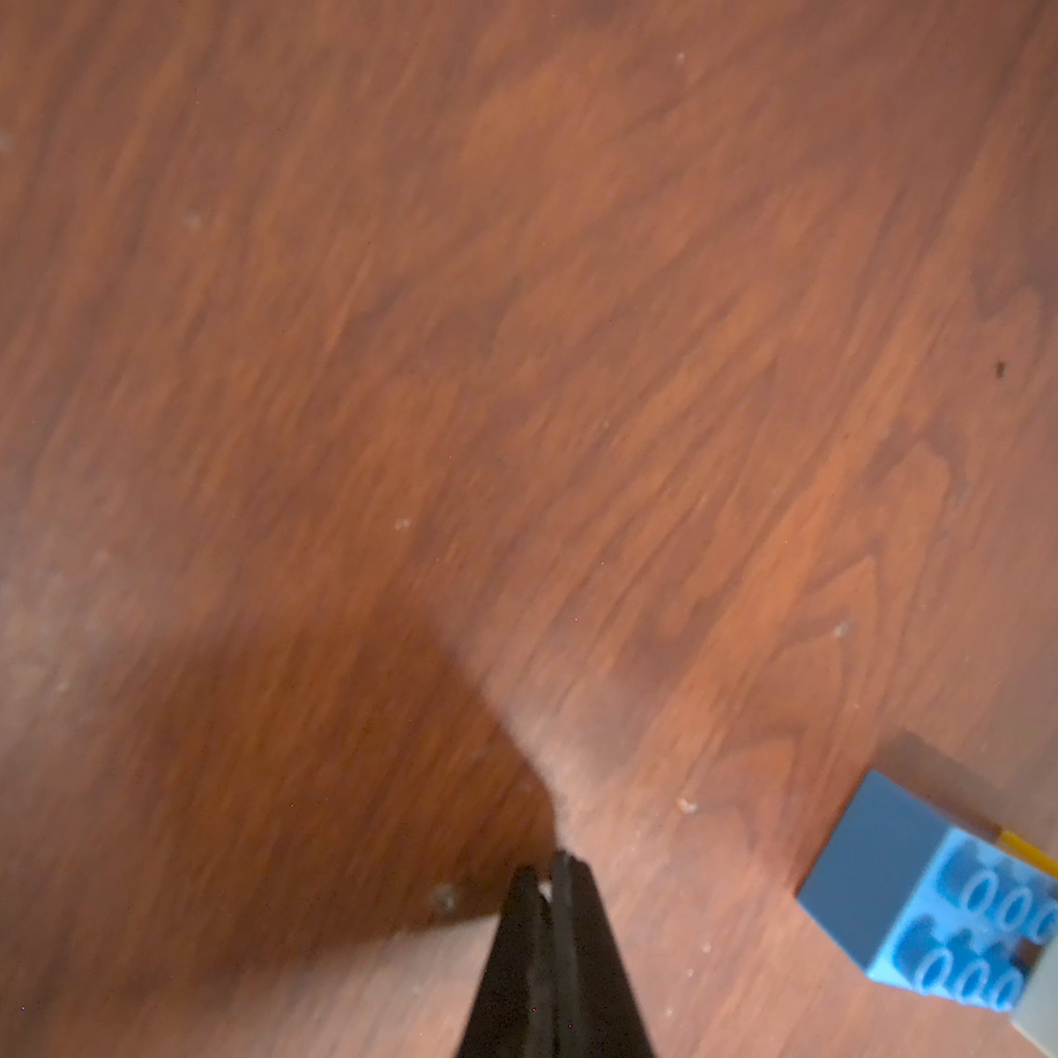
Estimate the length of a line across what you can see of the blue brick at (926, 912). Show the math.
Real span ~ 3.1 cm
Edge pixels: (884, 983), (974, 834)
Span in pixels = sqrt((974 - 884)**2 + (983 - 834)**2) = 174 px
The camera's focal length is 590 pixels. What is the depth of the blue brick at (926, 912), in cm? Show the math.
Depth = focal length * real span / span in pixels = 590 * 3.1 / 174 = 10.5 cm
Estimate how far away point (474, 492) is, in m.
0.076
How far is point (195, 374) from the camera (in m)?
0.061
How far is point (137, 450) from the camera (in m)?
0.061
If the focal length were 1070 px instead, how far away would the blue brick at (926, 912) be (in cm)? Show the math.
Depth = focal length * real span / span in pixels = 1070 * 3.1 / 174 = 19.1 cm
